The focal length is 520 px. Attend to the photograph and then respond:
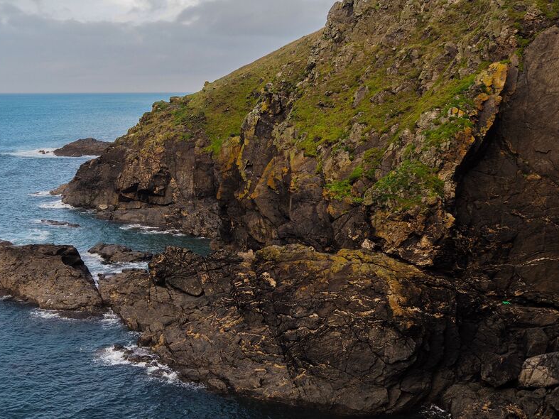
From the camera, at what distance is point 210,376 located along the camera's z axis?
170ft

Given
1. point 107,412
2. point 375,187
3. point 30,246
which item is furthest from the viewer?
point 30,246

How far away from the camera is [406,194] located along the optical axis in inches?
2198

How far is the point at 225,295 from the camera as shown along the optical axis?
195 feet

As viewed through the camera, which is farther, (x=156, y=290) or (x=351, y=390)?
(x=156, y=290)

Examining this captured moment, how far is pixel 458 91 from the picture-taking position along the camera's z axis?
58591 mm

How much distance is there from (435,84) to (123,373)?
163 feet

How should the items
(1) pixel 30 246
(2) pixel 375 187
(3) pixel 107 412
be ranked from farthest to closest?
1. (1) pixel 30 246
2. (2) pixel 375 187
3. (3) pixel 107 412

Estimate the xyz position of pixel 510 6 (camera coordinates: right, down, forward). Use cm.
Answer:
(2711, -2382, 6149)

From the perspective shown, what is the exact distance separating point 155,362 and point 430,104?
4215 centimetres

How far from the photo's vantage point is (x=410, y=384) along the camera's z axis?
4890 cm

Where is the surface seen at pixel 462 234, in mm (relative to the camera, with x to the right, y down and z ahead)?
(19121, 2647, 54762)

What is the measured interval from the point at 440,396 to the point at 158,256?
118ft

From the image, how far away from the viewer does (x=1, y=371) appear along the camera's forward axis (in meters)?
52.5

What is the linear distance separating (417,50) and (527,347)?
43.3 meters

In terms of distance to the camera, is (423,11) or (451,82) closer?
(451,82)

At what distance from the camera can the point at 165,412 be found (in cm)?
4683

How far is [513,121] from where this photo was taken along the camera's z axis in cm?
5570

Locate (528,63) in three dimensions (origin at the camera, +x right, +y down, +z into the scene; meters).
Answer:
(26.78, -15.68, 56.26)

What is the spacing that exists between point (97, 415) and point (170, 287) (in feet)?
63.2

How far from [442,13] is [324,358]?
176 ft

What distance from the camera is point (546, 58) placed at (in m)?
55.3

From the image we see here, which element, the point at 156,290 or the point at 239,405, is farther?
the point at 156,290
